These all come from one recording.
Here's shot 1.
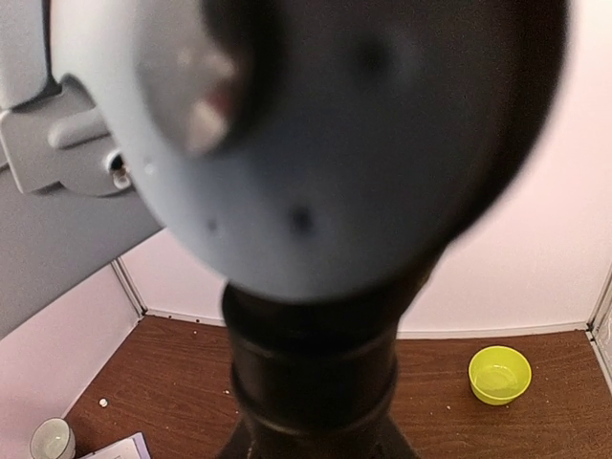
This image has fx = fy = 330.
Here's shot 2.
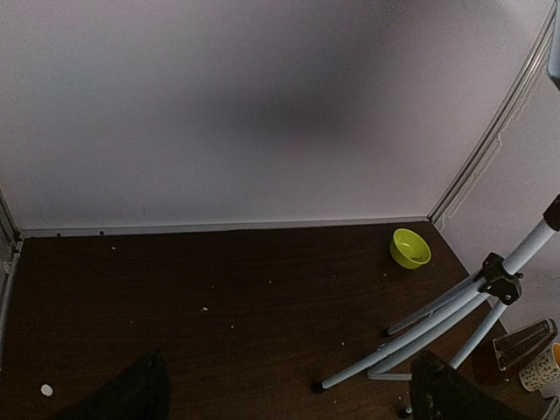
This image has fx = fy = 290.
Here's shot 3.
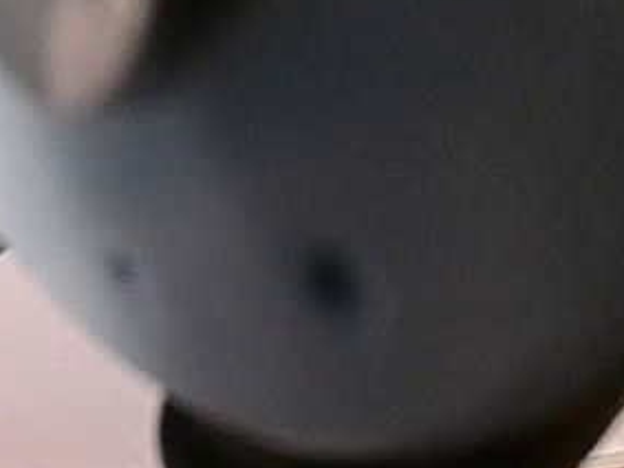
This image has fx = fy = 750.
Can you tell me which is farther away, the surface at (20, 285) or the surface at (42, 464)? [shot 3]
surface at (42, 464)
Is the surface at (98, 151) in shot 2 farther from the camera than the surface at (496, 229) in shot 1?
no
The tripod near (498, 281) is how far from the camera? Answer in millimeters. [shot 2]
244
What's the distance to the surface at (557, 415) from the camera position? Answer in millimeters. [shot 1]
372
